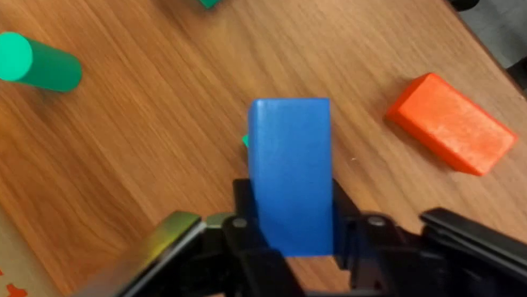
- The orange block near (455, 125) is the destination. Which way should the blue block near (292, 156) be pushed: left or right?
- Right
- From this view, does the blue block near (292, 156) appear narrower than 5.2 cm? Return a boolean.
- True
